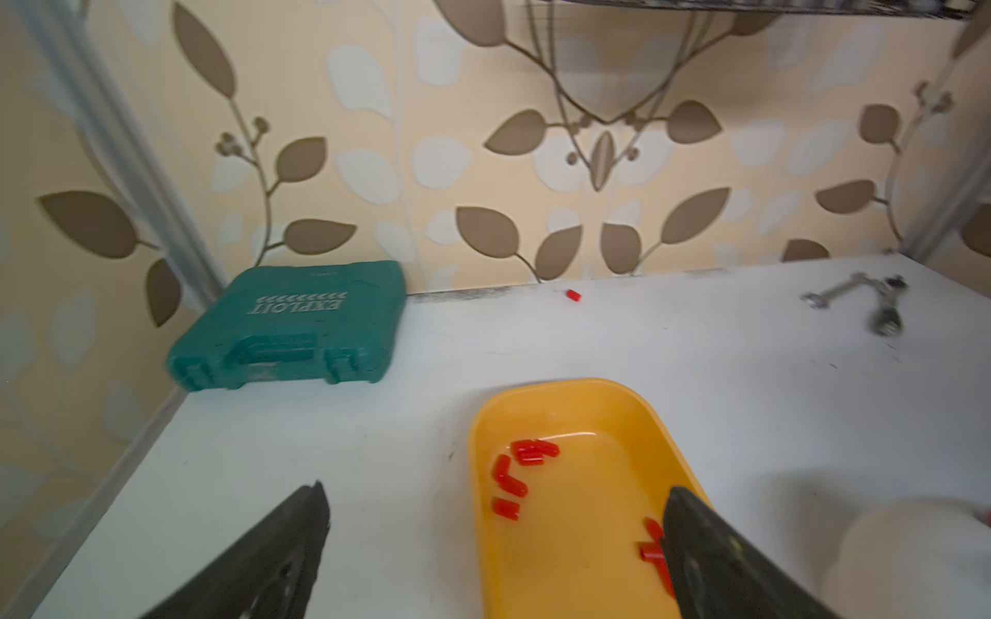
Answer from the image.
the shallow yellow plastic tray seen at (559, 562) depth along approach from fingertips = 0.096 metres.
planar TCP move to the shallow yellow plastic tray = Right by 0.051 metres, down by 0.201 metres.
